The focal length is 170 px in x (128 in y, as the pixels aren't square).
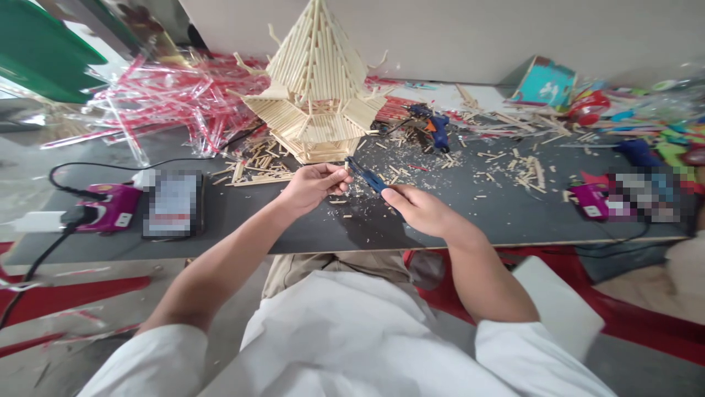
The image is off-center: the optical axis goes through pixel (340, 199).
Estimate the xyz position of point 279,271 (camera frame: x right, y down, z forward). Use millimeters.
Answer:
(-138, 219, 394)

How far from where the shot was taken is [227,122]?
14.82 inches

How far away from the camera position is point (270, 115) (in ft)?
0.905

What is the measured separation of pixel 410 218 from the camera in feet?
0.738

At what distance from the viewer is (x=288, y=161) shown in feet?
1.213

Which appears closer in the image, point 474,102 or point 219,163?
point 219,163

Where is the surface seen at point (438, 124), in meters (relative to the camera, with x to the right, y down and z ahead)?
(0.217, -0.218, 0.383)

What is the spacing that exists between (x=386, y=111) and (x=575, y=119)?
21.75 inches

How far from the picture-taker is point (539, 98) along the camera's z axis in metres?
0.490

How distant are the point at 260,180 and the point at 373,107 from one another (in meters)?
0.275

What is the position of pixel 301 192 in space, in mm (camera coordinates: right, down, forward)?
(-54, -12, 243)

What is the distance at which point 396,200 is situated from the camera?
0.238 metres

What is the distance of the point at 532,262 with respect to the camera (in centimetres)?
43.1

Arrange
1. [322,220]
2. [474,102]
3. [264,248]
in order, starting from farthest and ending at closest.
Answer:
1. [474,102]
2. [322,220]
3. [264,248]

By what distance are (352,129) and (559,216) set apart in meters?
0.494

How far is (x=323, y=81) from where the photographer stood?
0.212 m

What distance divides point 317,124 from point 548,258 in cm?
98.6

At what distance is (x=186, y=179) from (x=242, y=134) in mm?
164

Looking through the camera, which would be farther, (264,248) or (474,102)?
(474,102)

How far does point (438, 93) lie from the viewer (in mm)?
493

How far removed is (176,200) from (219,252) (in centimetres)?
18.5

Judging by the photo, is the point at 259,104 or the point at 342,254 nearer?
the point at 259,104

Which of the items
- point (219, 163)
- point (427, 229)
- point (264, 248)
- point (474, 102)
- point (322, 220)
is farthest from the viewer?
point (474, 102)
